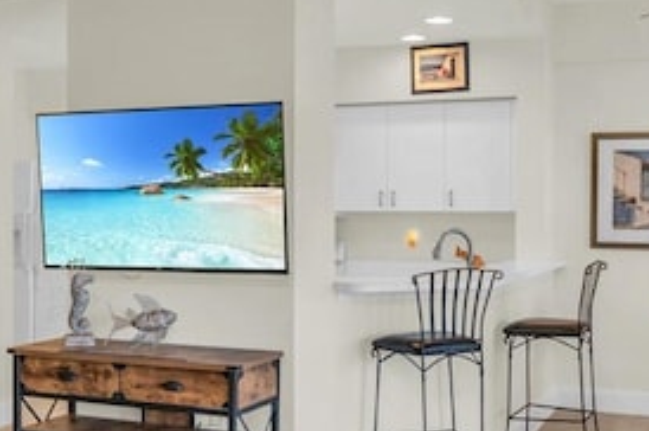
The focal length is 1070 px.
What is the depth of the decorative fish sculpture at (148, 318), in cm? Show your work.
Edge pixels: (113, 318), (178, 318)
Real size: about 29.4 cm
Apparent size = 178 - 113 = 65 px
Depth = focal length * real size / apparent size = 1070 * 29.4 / 65 = 484.0 cm
